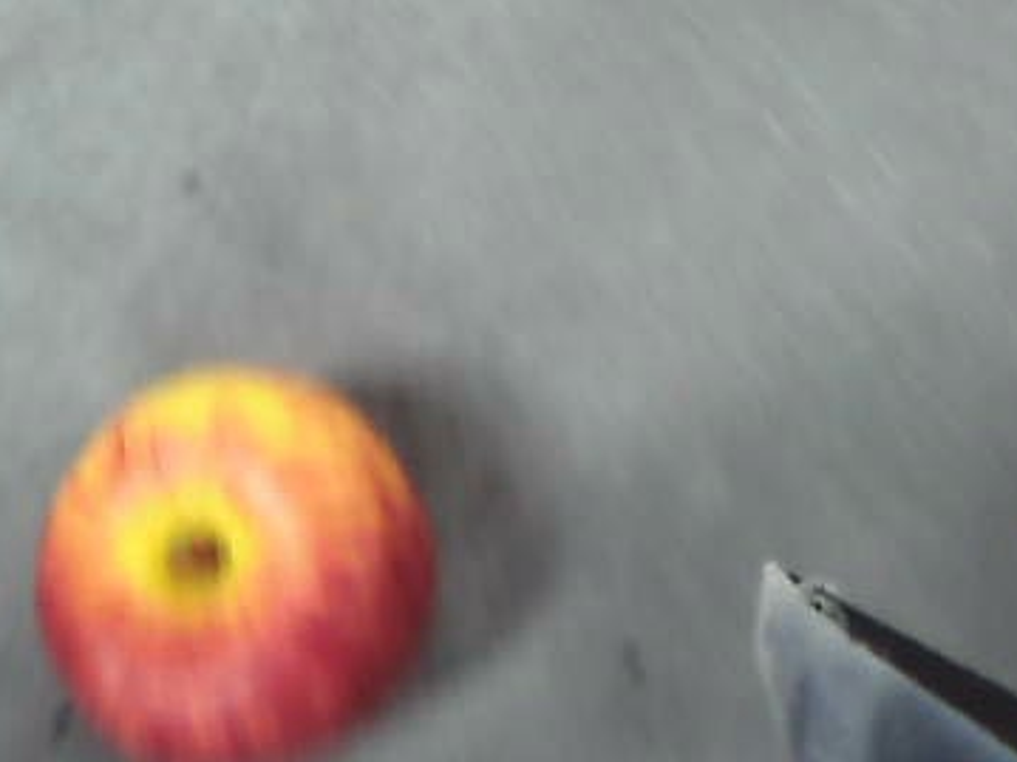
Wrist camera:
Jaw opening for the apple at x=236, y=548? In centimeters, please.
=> 6.9 cm
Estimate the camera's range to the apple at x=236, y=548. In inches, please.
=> 8.3 in
